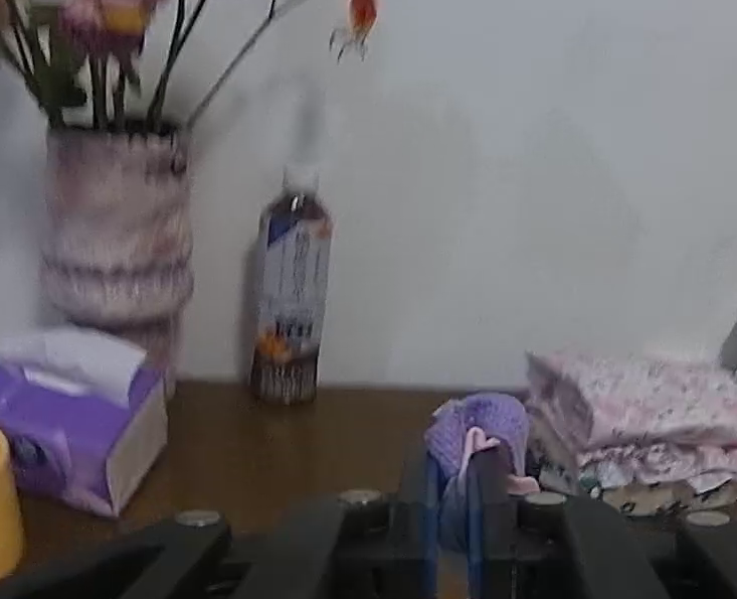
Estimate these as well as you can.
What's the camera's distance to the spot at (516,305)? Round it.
About 29 in
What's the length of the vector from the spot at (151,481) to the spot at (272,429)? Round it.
About 5 in
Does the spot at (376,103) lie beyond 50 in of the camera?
No
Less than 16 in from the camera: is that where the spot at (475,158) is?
No
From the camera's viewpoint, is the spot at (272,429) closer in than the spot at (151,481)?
No
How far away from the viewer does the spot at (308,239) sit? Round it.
About 25 in
